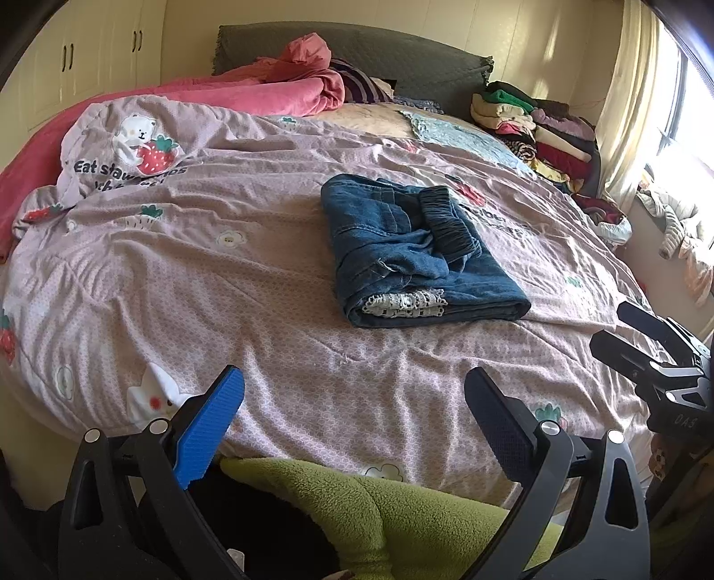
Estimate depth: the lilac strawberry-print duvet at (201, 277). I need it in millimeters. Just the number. 208
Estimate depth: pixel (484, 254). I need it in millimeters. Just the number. 287
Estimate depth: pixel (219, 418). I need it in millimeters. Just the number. 82
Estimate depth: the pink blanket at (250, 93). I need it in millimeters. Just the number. 577
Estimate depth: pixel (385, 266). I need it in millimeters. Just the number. 179
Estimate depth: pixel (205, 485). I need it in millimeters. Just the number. 124
